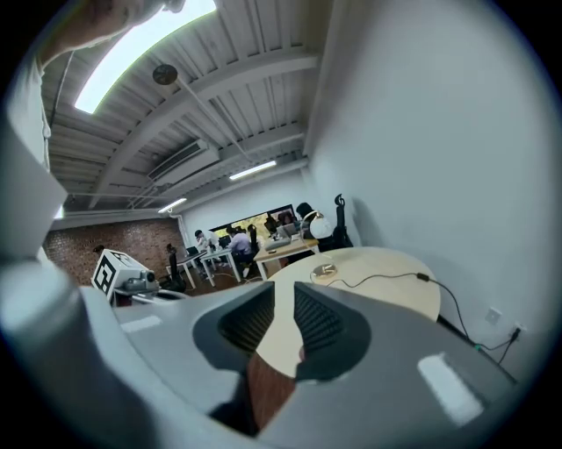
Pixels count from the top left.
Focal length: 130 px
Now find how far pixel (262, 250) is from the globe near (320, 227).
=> 123 cm
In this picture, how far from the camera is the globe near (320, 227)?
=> 69 cm
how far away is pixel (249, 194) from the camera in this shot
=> 410 cm
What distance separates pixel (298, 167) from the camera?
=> 364 cm
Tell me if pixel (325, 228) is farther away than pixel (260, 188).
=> No
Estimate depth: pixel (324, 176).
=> 263 cm
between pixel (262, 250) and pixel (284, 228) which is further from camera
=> Pixel (284, 228)
